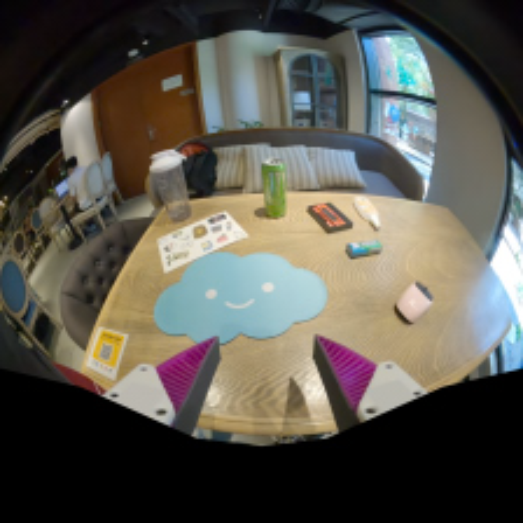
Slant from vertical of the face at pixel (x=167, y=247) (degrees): 90 degrees
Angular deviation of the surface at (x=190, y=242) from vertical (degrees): 89 degrees
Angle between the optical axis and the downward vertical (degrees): 46 degrees
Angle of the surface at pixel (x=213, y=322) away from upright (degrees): 89 degrees
